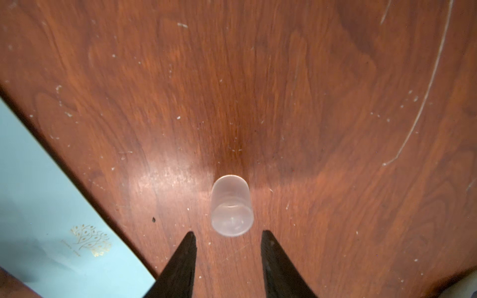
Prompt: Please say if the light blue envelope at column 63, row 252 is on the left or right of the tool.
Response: Left, no doubt.

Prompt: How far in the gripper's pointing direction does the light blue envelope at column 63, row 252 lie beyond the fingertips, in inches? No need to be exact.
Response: 1 in more.

